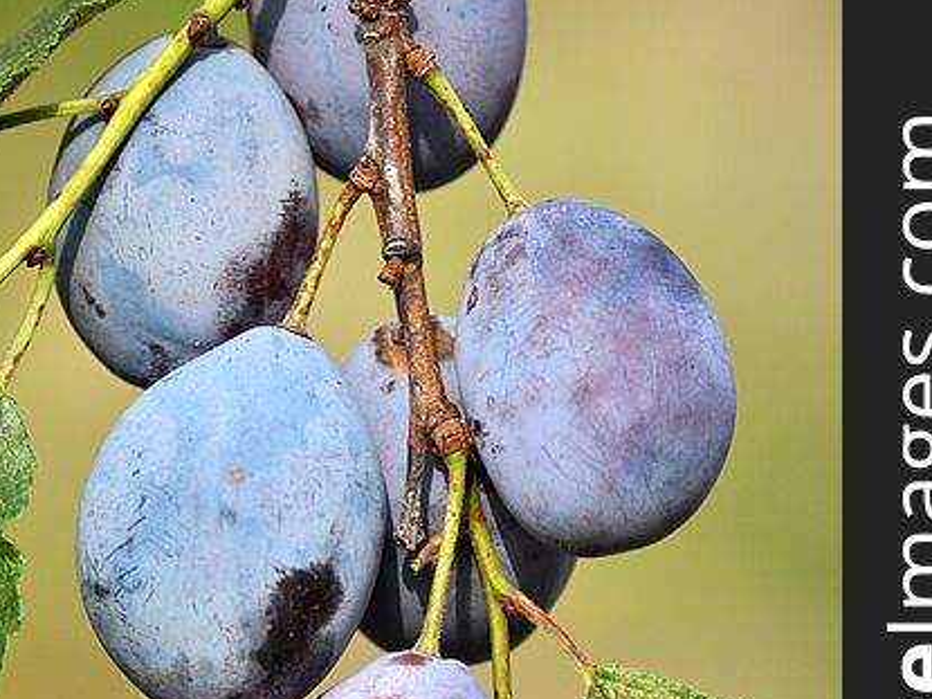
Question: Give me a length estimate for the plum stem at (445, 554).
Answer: roughly 0.023 m

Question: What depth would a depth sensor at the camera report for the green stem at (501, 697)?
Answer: roughly 0.331 m

